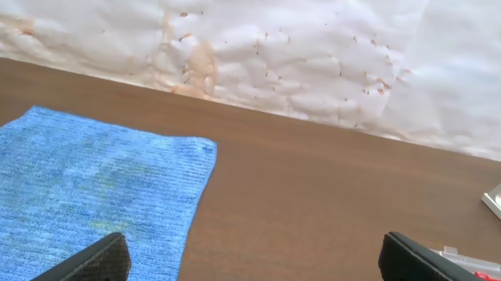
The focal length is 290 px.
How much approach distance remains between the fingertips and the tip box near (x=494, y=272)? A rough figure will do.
~18 centimeters
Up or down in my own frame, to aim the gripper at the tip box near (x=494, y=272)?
Down
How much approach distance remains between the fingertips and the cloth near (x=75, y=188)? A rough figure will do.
~19 centimeters
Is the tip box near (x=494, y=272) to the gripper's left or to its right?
Right
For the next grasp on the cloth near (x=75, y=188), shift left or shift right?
Left
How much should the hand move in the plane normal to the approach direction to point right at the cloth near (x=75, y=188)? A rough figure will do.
Left by 21 centimeters / down by 12 centimeters
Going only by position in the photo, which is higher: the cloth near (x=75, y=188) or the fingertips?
The cloth near (x=75, y=188)
